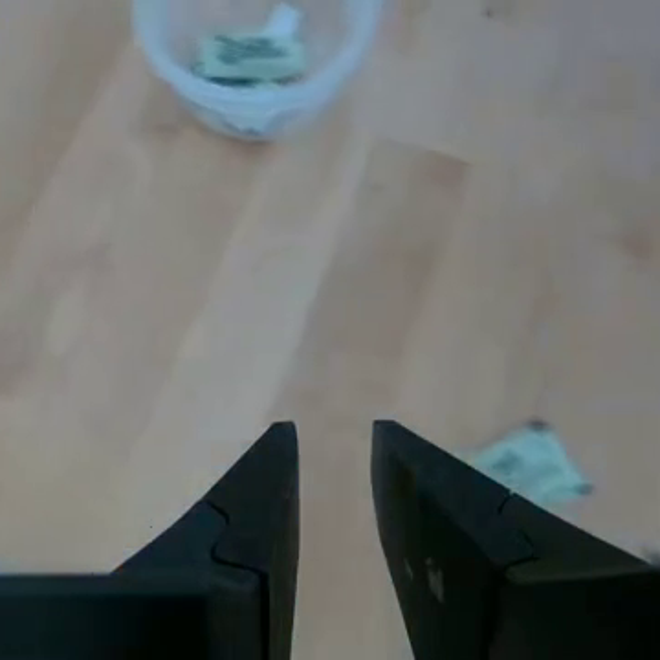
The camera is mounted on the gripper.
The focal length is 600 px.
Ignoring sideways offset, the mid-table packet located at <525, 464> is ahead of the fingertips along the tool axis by 111 mm.
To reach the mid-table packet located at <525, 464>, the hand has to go right.
